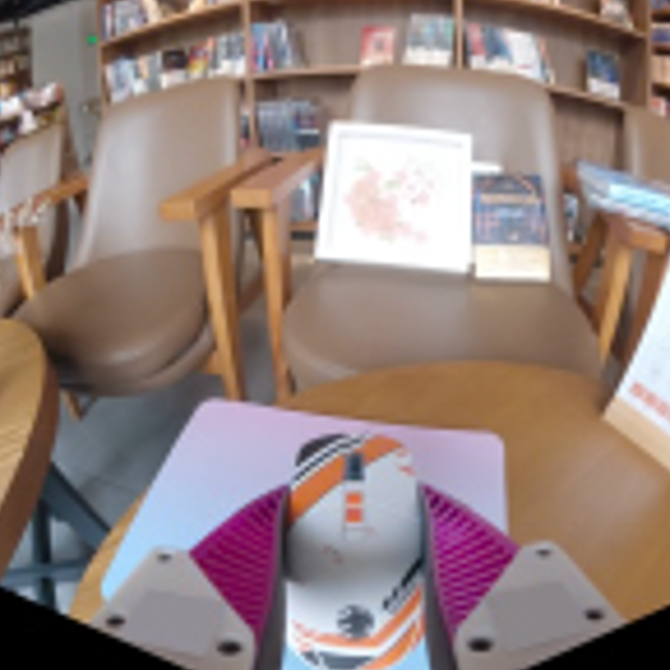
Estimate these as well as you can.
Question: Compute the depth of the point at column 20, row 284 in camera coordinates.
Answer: 849 mm

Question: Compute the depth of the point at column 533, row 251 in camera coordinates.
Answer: 684 mm

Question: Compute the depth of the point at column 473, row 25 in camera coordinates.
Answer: 1161 mm

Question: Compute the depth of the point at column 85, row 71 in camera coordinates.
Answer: 4143 mm

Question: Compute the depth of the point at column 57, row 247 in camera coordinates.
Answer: 1003 mm

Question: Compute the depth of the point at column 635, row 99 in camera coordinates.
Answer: 1179 mm

